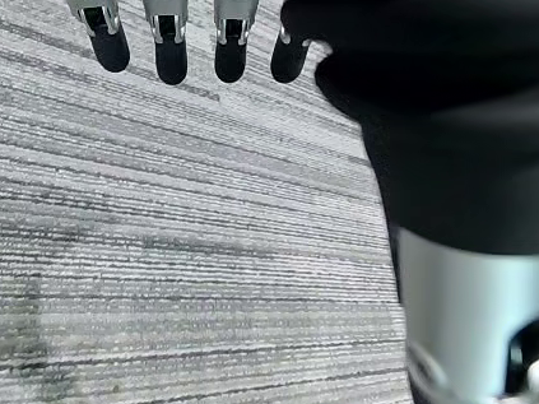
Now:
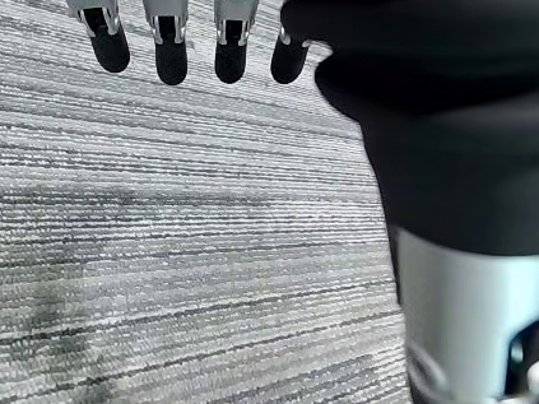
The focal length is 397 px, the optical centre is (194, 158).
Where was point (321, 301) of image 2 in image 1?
[311, 355]
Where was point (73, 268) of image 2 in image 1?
[97, 304]
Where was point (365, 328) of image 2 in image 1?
[348, 384]
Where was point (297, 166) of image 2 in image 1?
[301, 222]
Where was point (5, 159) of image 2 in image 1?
[50, 199]
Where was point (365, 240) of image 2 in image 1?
[357, 299]
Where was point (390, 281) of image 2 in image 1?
[376, 341]
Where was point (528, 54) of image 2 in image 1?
on the gripper
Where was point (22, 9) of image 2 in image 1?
[75, 59]
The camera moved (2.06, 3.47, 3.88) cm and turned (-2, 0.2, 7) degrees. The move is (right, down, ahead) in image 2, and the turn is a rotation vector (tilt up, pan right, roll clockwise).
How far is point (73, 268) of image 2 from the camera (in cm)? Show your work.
Same point in image 1: (97, 304)
Lens distortion: small
Without the rotation = (97, 304) rotated by (2, -0.2, -7) degrees = (114, 299)
Shift in x = 114 - 73 = 41 px
Pixels from centre = 114 - 194 = -80 px
Depth = (focal length · move right - pixels from centre · move ahead) / shift = (397 · 2.06 - (-80) · 3.88) / 41 = (817.82 - (-310.4)) / 41 = 1128.22 / 41 = 27.5 cm
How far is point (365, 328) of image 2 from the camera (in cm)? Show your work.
Same point in image 1: (348, 384)
Lens distortion: small
Without the rotation = (348, 384) rotated by (2, -0.2, -7) degrees = (369, 346)
Shift in y = 346 - 328 = 18 px
Pixels from centre = 346 - 158 = 188 px
Depth = (focal length · move down - pixels from centre · move ahead) / shift = (397 · 3.47 - 188 · 3.88) / 18 = (1377.59 - 729.44) / 18 = 648.15 / 18 = 36.0 cm
